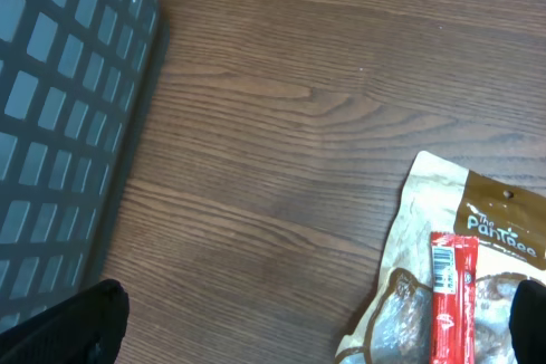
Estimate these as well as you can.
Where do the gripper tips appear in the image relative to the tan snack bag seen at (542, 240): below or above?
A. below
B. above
A. below
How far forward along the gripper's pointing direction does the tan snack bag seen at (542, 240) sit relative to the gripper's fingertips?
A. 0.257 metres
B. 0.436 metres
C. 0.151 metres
C. 0.151 metres
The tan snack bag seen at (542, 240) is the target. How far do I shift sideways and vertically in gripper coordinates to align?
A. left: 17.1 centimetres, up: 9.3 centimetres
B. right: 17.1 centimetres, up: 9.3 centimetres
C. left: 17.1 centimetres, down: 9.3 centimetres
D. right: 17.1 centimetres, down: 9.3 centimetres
D. right: 17.1 centimetres, down: 9.3 centimetres
